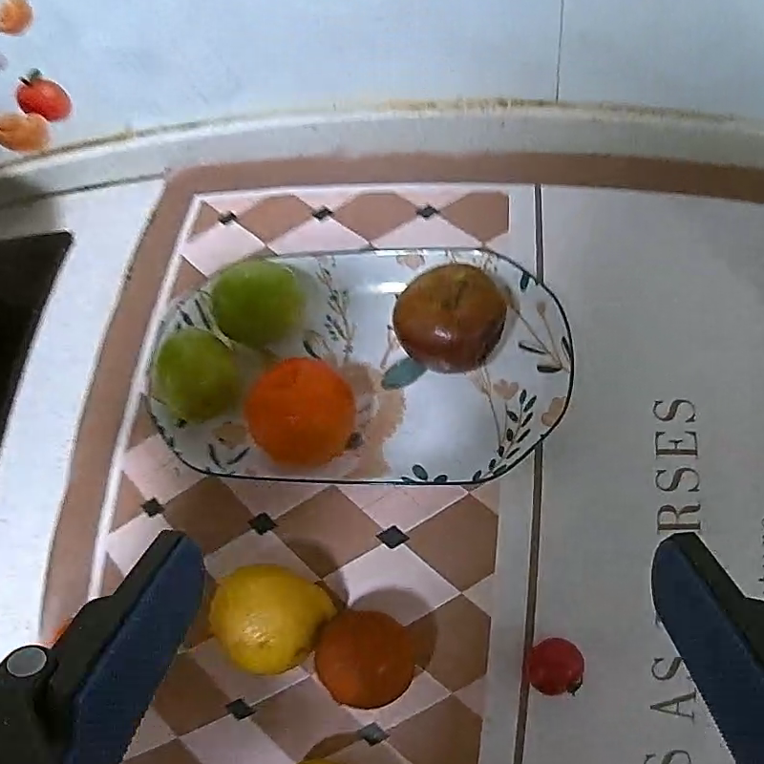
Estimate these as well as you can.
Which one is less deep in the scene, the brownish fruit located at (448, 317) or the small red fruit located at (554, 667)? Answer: The small red fruit is nearer.
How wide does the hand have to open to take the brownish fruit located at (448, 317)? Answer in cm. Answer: 6.3 centimeters or so.
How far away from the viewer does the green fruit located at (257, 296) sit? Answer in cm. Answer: It's about 35.4 centimeters away.
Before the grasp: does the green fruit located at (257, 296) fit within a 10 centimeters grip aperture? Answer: yes
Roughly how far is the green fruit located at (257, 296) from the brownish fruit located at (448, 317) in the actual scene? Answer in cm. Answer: About 12.2 centimeters, straight-line.
